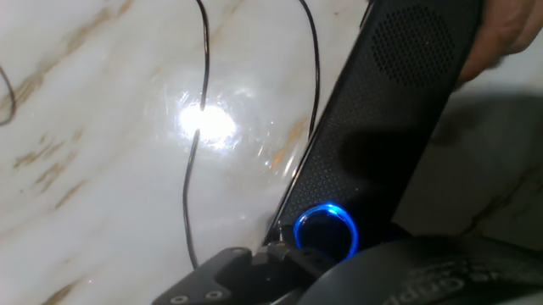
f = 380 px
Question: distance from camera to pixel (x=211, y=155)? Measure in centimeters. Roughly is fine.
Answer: 27 cm

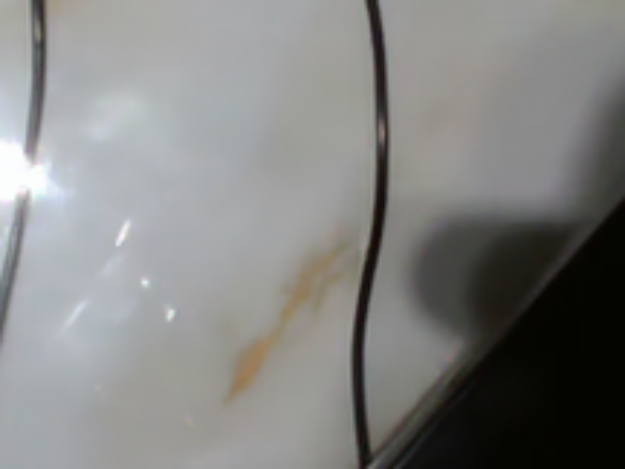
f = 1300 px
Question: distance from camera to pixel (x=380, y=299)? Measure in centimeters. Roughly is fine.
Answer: 30 cm

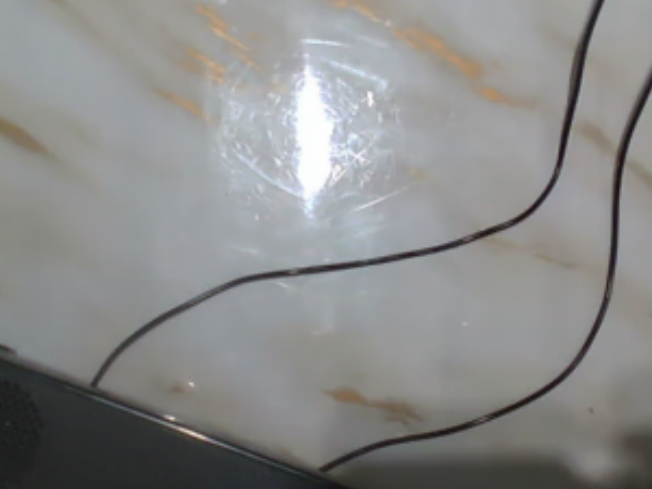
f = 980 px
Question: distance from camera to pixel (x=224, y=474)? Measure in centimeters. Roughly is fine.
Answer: 37 cm

